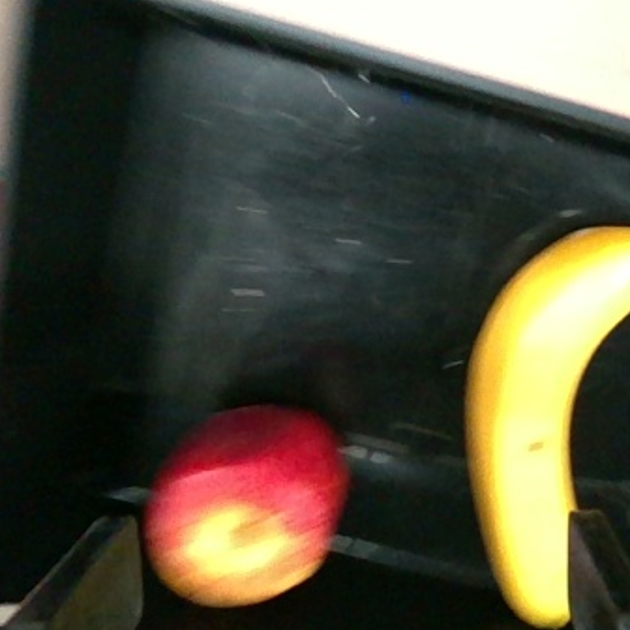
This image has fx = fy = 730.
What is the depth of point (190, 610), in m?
0.29
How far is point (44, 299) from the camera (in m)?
0.26
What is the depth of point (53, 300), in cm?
26.3
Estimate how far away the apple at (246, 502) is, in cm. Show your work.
Actual span ≈ 7.3 cm
Edge pixels: (246, 407), (246, 604)
Apparent span = 604 - 407 = 197 px
Depth = focal length × actual span / apparent span = 730 × 7.3 / 197 = 27.1 cm
